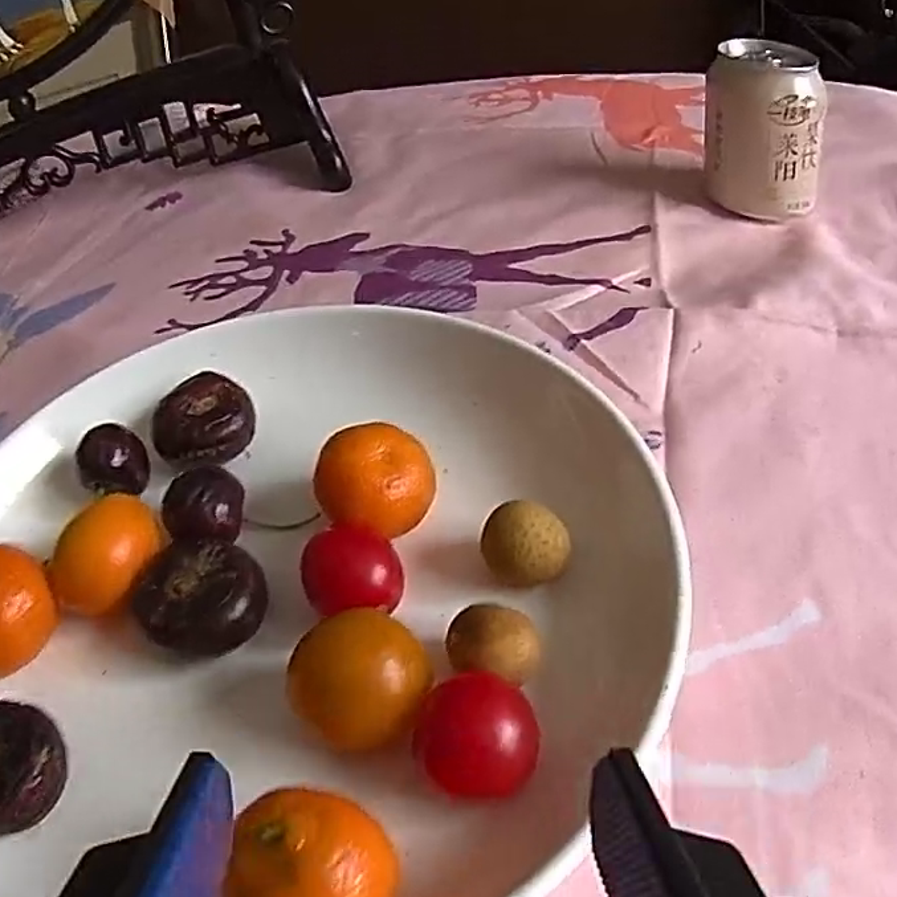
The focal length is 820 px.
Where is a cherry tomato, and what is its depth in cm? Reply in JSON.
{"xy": [474, 741], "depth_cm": 18.5}
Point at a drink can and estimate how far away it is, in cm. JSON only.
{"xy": [761, 89], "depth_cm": 32.3}
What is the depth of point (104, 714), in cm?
23.6
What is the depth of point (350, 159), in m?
0.49
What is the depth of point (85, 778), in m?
0.22
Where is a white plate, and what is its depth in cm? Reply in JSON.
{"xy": [510, 424], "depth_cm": 27.2}
